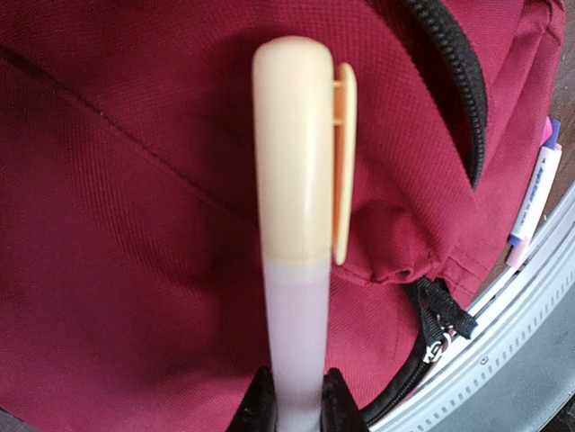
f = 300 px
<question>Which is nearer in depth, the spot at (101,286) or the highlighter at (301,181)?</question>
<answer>The highlighter at (301,181)</answer>
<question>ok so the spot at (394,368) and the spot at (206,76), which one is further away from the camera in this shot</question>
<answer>The spot at (394,368)</answer>
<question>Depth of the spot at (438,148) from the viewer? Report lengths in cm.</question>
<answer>Approximately 7.5 cm</answer>
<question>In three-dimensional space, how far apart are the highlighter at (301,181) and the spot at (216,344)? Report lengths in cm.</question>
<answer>Approximately 7.0 cm</answer>
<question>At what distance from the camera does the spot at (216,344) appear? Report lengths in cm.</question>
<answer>Approximately 9.5 cm</answer>
